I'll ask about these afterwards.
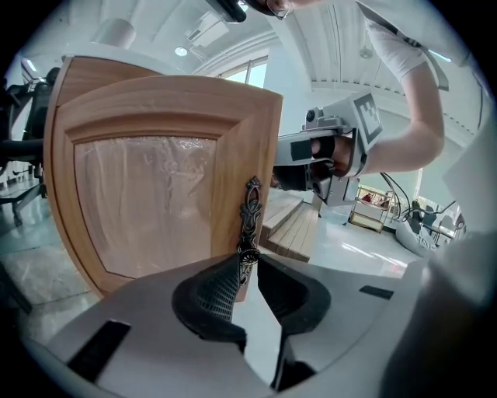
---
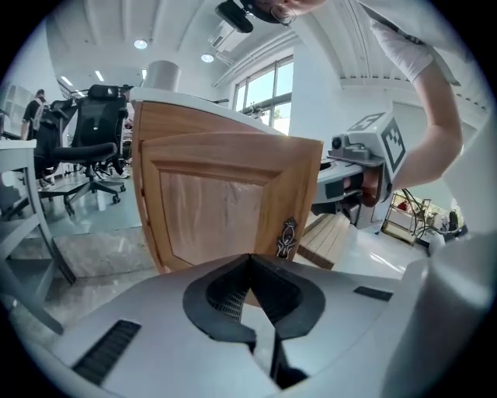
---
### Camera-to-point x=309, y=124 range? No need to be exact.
Estimated at 2.2 m.

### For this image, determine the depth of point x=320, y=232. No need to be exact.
Estimated at 1.1 m.

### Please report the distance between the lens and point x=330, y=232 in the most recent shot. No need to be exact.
Approximately 1.1 m.

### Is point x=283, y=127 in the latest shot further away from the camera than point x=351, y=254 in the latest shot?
Yes

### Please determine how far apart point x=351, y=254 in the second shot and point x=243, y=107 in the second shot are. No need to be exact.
It's about 5.5 m.

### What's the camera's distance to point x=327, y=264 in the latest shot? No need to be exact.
Depth: 0.7 m.

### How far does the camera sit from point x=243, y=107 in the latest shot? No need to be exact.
Somewhere near 4.1 m.

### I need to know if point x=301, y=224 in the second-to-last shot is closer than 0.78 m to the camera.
No

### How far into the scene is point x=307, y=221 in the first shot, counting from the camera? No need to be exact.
1.4 m or so.

